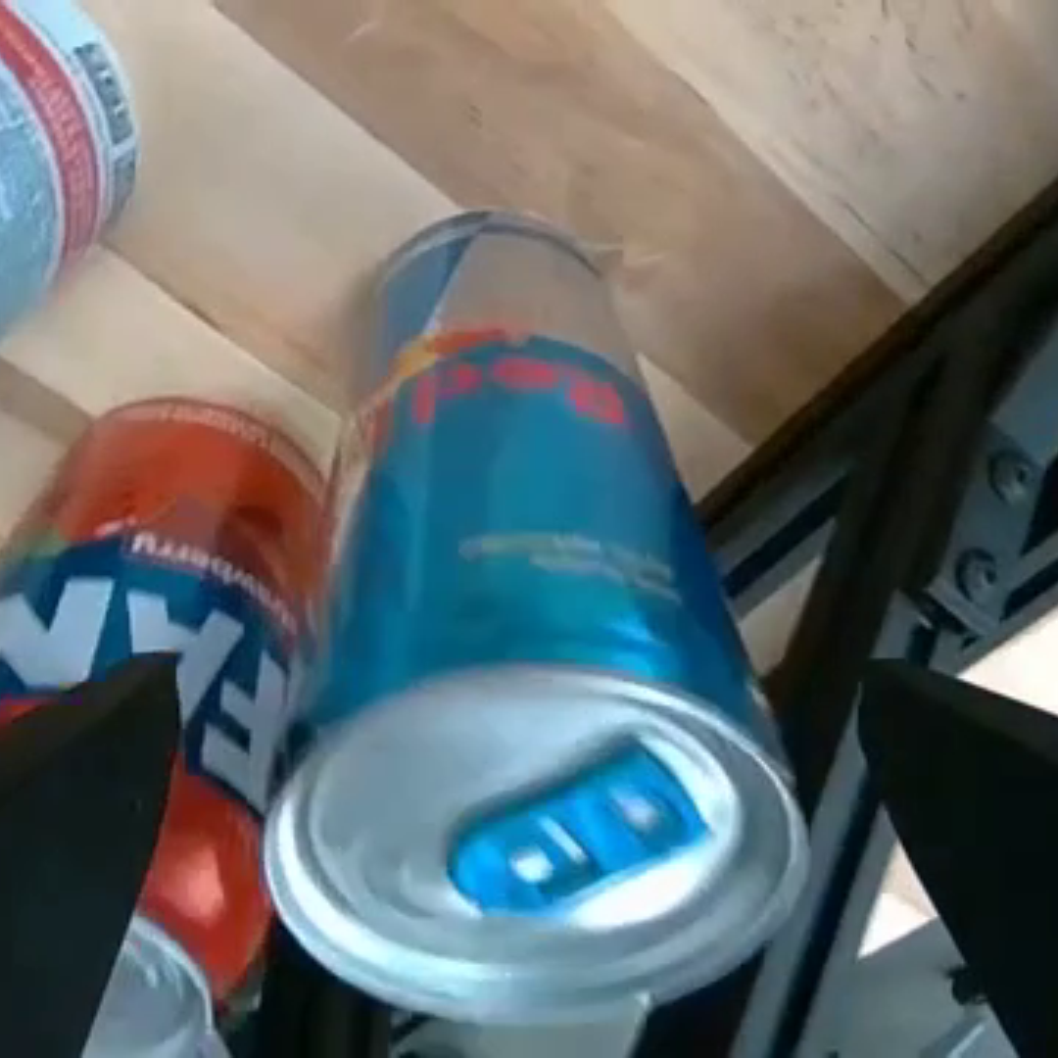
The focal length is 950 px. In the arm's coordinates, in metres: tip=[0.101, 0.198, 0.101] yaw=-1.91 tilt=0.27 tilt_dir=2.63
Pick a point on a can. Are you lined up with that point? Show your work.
Can: at (536, 839)
Where the gripper would land: (544, 691)
Gap right in the image ≈ -0.002 m
Gap up in the image ≈ -0.001 m
Image right, in the arm's axes = (cos(yaw), sin(yaw)) = (cos(-1.91), sin(-1.91)) = (-0.333, -0.943)
Image up, in the arm's axes = (-sin(yaw), cos(yaw)) = (0.943, -0.333)
Move = gap right × image right + gap up × image up = -0.002 × (-0.333, -0.943) + (-0.001) × (0.943, -0.333) = (0.000, 0.002) m
Goal = tip + move = (0.101, 0.198) + (0.000, 0.002) = (0.101, 0.200) m
Distance to move = √(0.000² + 0.002²) = 0.002 m
Lined up (within 0.02 m)? 0.002 < 0.02, so yes
